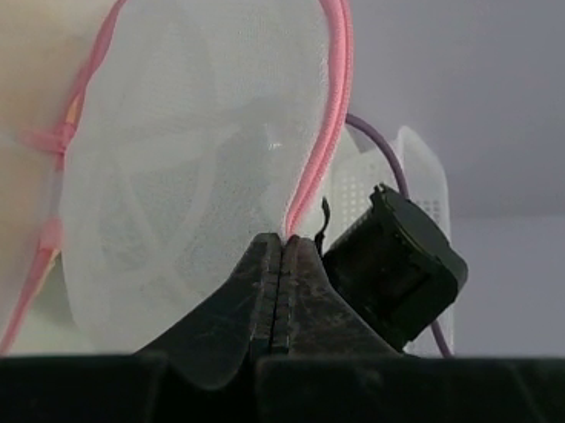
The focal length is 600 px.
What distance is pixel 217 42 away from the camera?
6.41 inches

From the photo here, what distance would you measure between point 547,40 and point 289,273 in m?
0.652

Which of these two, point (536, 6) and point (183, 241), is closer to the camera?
point (183, 241)

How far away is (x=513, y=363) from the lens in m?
0.033

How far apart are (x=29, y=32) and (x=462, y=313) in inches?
31.29

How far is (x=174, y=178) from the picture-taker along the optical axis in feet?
0.562

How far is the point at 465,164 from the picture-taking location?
2.944 ft

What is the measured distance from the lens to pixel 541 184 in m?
0.901

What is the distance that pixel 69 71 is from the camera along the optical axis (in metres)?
0.357

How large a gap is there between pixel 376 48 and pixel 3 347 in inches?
21.71

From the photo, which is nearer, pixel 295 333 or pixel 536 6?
pixel 295 333

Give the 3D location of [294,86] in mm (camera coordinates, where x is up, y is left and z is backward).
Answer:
(30, -3, -144)

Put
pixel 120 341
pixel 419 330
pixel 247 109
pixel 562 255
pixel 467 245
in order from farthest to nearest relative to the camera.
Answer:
1. pixel 467 245
2. pixel 562 255
3. pixel 419 330
4. pixel 120 341
5. pixel 247 109

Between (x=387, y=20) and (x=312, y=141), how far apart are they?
1.948ft

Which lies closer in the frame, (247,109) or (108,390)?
(108,390)

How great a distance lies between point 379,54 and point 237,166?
0.619m

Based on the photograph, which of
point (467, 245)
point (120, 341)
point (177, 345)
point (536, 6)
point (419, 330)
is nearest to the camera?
point (177, 345)

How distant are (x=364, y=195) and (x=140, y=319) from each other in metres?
0.590

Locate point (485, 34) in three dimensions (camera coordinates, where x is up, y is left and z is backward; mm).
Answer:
(204, -234, -670)

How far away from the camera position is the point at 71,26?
365mm

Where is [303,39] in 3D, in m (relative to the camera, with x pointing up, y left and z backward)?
(0.042, -0.005, -0.144)

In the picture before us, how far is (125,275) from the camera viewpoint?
183mm

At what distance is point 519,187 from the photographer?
3.021ft
